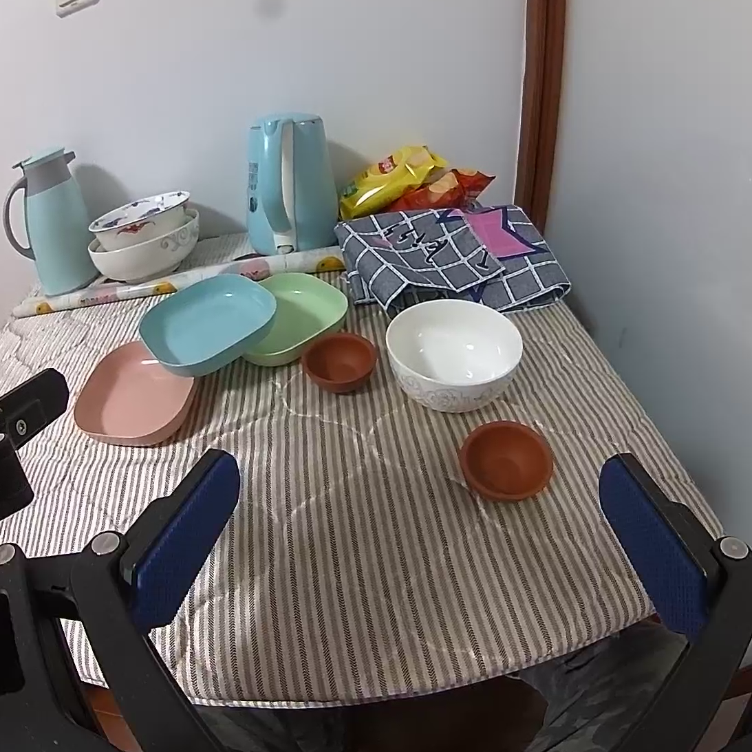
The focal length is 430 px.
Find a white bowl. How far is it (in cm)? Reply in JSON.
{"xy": [455, 352], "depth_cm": 42.2}
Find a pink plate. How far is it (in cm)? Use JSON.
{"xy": [130, 402], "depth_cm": 37.0}
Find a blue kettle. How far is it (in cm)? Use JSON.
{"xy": [291, 181], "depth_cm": 53.7}
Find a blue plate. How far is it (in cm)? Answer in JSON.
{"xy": [210, 321], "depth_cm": 42.8}
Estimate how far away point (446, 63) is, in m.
0.628
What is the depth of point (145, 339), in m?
0.370
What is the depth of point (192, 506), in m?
0.081
